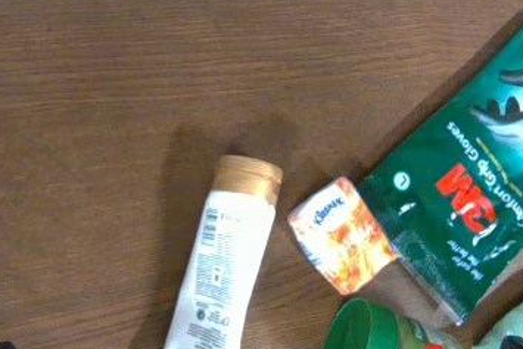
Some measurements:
In reality, the orange packet is 5.6 cm wide.
